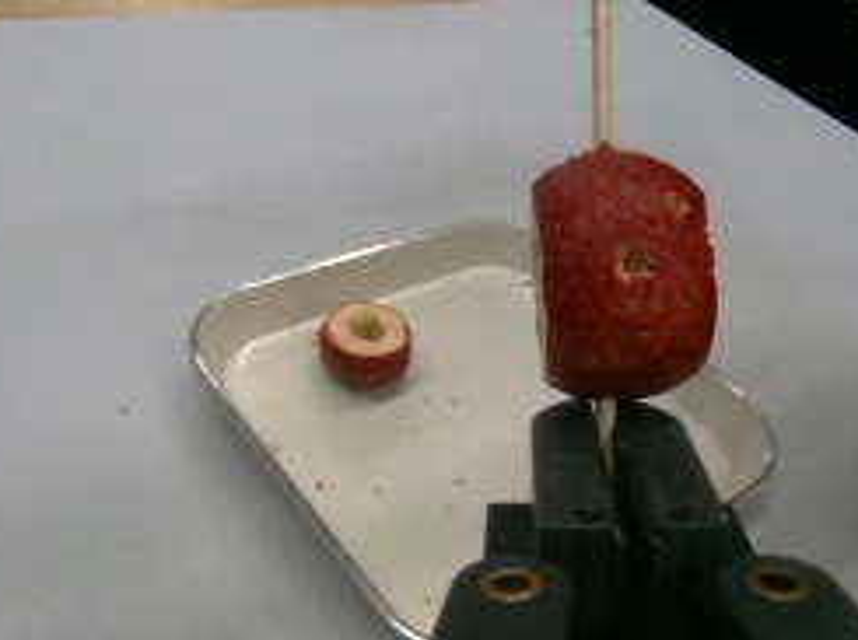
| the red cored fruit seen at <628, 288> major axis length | 2.9 cm |
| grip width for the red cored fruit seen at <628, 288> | 2.1 cm |
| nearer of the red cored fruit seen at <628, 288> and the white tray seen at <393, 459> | the red cored fruit |
